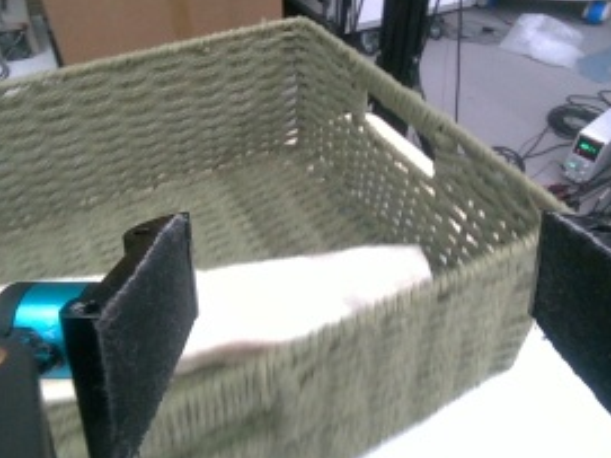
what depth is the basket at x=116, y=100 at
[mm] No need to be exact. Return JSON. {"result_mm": 342}
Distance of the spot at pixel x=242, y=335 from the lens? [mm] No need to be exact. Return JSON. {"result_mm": 284}
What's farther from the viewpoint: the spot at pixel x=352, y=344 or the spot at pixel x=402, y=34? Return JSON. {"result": "spot at pixel x=402, y=34"}
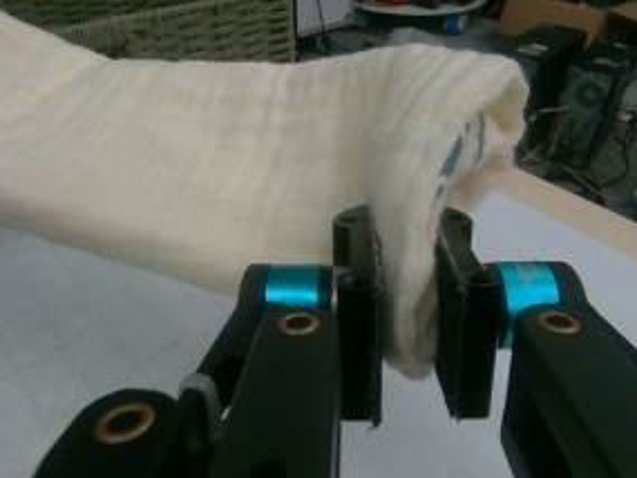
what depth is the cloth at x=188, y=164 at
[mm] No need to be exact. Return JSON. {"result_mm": 135}
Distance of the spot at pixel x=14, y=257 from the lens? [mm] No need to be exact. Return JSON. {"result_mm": 334}
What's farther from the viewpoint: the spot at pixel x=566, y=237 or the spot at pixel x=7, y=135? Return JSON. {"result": "spot at pixel x=566, y=237"}
